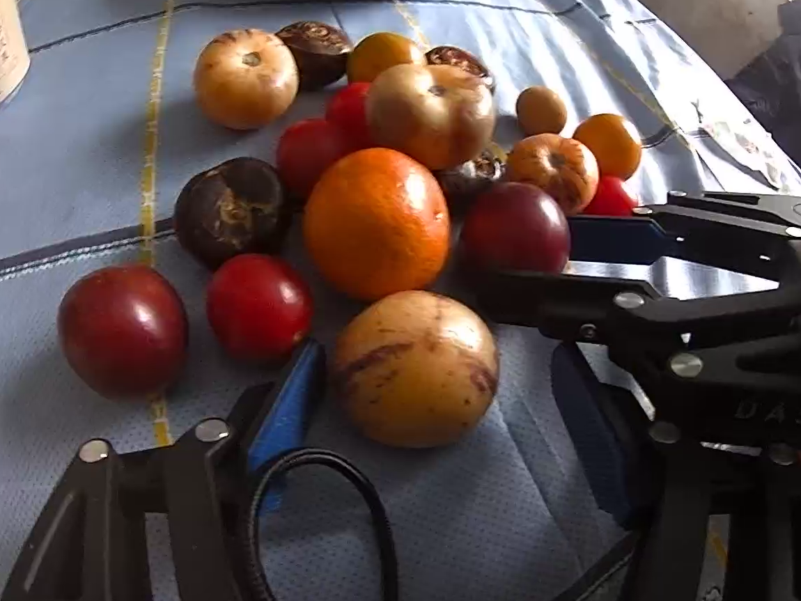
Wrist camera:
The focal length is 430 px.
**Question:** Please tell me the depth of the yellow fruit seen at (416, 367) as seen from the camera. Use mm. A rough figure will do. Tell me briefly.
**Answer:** 96 millimetres.

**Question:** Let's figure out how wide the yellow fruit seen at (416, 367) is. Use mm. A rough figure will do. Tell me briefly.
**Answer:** Around 42 millimetres, I'd say.

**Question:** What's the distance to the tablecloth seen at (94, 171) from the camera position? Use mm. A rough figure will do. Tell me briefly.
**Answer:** 134 millimetres or so.

